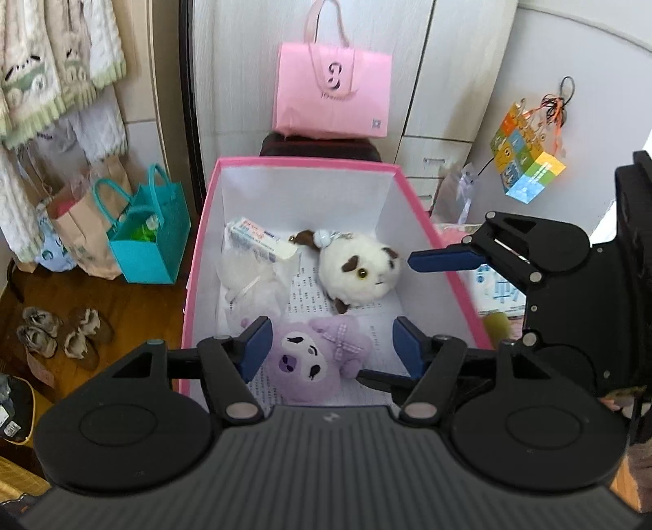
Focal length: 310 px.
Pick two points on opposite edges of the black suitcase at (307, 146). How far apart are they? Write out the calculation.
Physical span ≈ 33.9 cm
Endpoints: (262, 144), (377, 150)
Span in pixels = √((377 - 262)² + (150 - 144)²) = 115 px
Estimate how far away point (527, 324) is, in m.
0.12
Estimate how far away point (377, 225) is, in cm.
38.8
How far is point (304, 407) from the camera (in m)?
0.06
